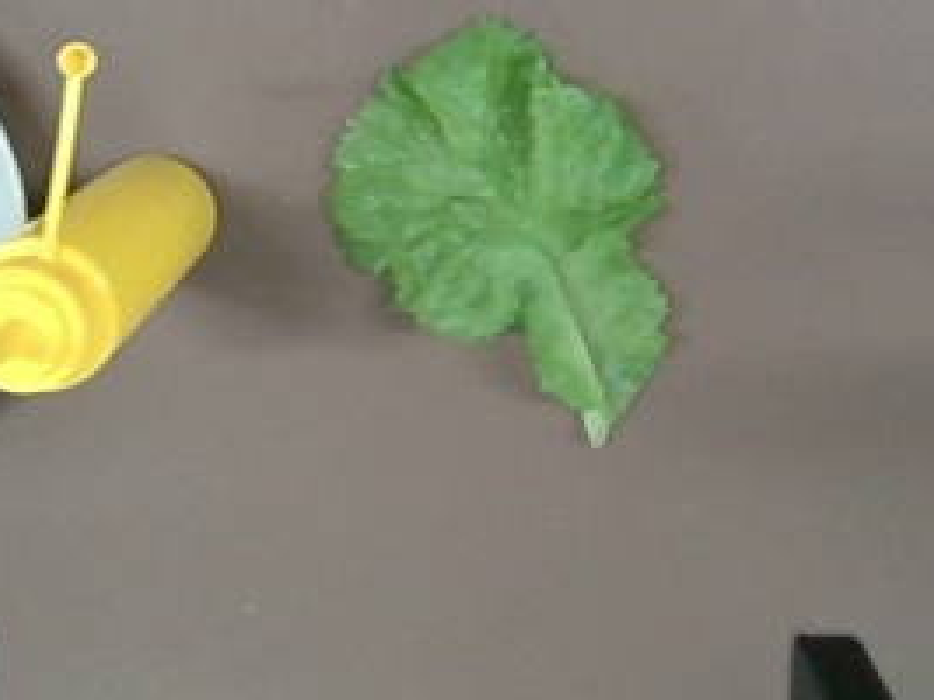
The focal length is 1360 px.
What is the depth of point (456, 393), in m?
0.543
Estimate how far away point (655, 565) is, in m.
0.557
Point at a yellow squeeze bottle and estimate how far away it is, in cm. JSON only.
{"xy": [54, 299], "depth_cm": 38.4}
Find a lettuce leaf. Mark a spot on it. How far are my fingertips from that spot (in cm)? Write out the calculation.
Where the fingertips would meet: pixel (405, 667), depth ~ 16.4 cm
Lettuce leaf: pixel (491, 183), depth ~ 51.7 cm
Forward = object depth - fingertip depth = 51.7 - 16.4 = 35.3 cm
Right of the fingertips ~ 0.9 cm
Down from the fingertips ~ -5.6 cm
Total distance = sqrt(forward**2 + right**2 + down**2) = sqrt(35.3**2 + 0.9**2 + (-5.6)**2) = 35.8 cm
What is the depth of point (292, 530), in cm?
55.6
